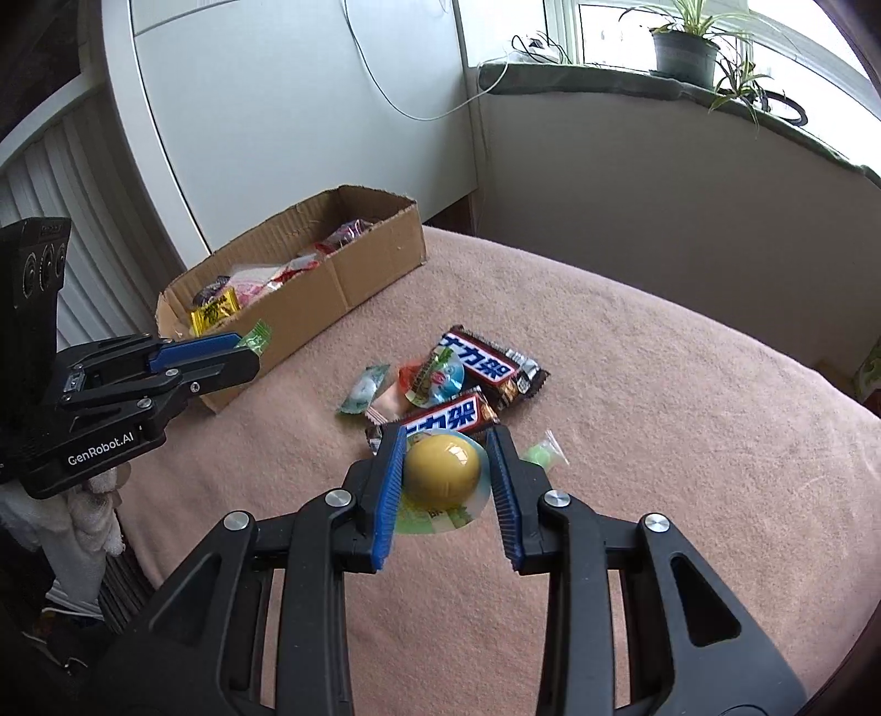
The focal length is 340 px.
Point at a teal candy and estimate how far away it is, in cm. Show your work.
Location: (364, 389)
Opposite edges: (348, 415), (383, 363)
Apparent size = √((383 - 348)² + (415 - 363)²) = 63 px
Actual size ≈ 4.4 cm
Depth = focal length × actual size / apparent size = 340 × 4.4 / 63 = 23.7 cm
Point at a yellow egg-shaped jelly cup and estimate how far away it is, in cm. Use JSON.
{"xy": [442, 470], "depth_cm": 10.4}
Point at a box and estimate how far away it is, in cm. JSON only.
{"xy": [342, 281], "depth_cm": 26.8}
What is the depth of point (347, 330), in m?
0.278
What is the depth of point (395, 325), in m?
0.273
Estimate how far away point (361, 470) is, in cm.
9.0
